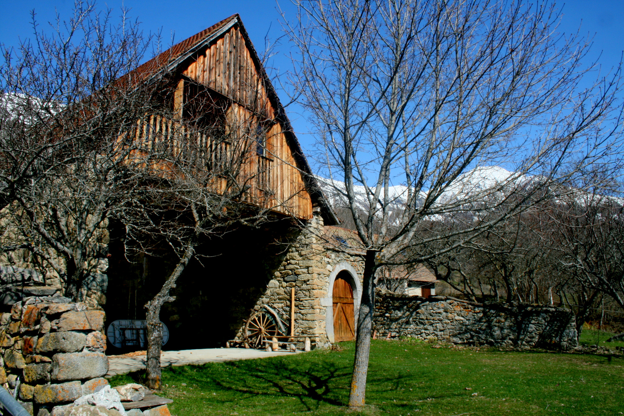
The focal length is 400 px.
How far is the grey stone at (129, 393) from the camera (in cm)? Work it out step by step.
Edge pixels: (112, 387), (146, 387)
Real span ≈ 32.4 cm
Span in the image = 146 - 112 = 34 px
Distance from the camera = focal length × real span / span in the image = 400 × 32.4 / 34 = 381.2 cm
